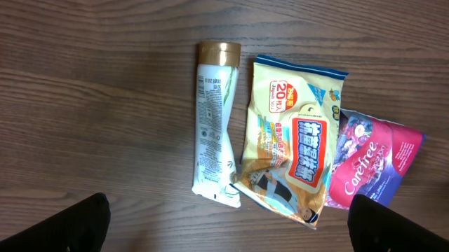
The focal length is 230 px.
Q: Suppose the shiny gold cap at <219, 52> is dragged straight away from the yellow packet at <293, 108>. Which way does it move in the camera's view, left or right? Format: JSON
A: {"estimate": "left"}
Q: If the yellow packet at <293, 108> drifted to the right in the image, would it gain clearance from the shiny gold cap at <219, 52>? Format: JSON
A: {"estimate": "yes"}
